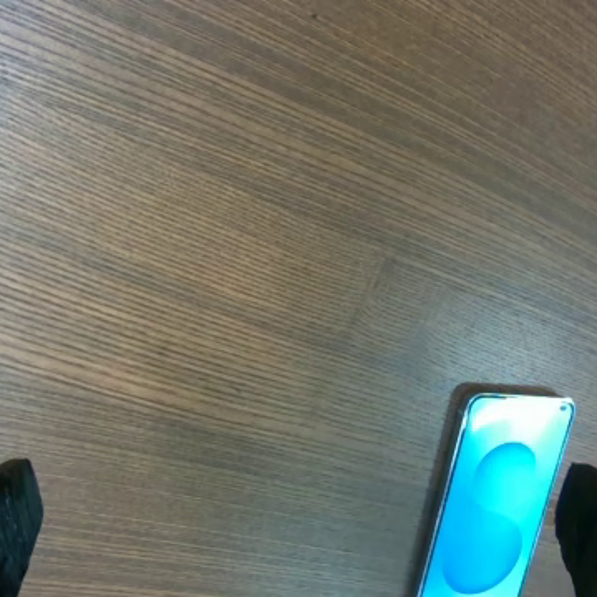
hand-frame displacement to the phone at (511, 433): 10.9 cm to the right, 11.8 cm down, 15.5 cm forward.
